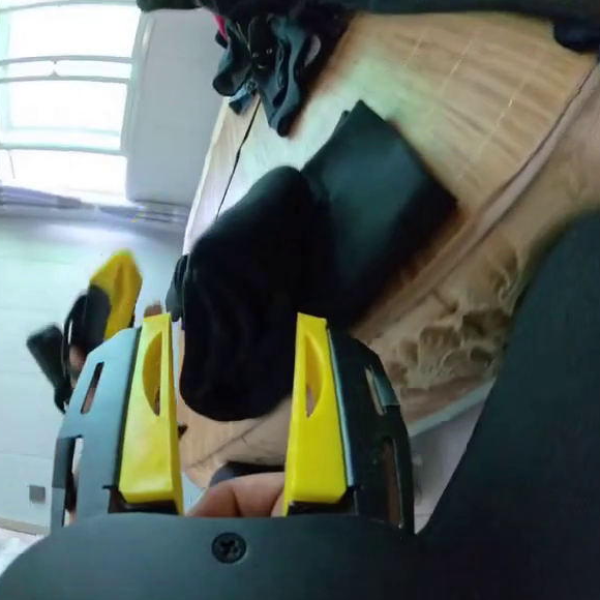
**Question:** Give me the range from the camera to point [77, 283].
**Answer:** The camera is 2043 millimeters from point [77, 283].

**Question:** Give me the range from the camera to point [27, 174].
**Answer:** The camera is 1902 millimeters from point [27, 174].

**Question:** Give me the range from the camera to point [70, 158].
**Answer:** The camera is 1970 millimeters from point [70, 158].

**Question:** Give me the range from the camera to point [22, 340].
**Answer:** The camera is 1536 millimeters from point [22, 340].

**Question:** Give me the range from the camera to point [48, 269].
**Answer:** The camera is 1951 millimeters from point [48, 269].

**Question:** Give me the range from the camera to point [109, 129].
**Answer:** The camera is 1930 millimeters from point [109, 129].

